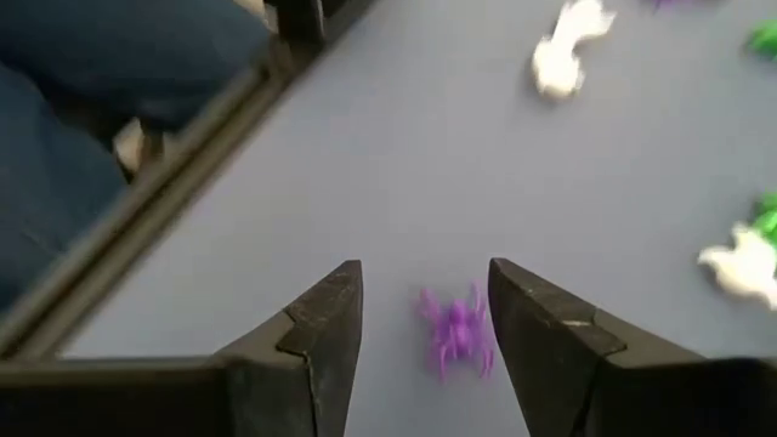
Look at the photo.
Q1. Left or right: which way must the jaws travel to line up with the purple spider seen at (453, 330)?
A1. right

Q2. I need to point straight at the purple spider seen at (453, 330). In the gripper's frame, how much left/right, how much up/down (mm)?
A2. 13 to the right; 29 down

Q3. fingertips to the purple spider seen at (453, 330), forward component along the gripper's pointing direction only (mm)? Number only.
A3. 19

